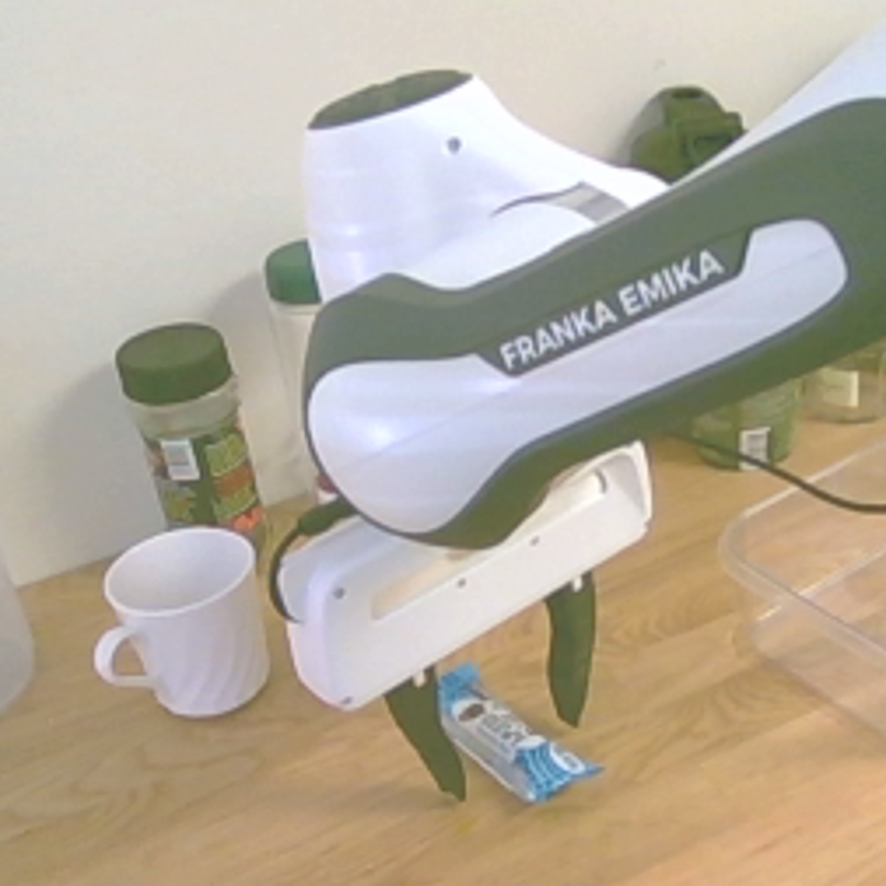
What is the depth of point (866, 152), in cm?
33.5
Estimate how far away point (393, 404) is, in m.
0.436
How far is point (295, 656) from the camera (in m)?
0.623
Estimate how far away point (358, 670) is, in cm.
61.7
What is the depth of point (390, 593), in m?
0.616
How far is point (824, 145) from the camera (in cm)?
34.0
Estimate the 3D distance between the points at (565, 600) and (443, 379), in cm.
28.4
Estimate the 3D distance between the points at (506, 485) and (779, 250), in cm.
12.5
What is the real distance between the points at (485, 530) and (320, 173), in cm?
17.1
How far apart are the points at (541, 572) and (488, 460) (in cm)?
23.8
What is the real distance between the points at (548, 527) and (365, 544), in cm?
10.0
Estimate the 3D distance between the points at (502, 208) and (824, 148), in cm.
20.0
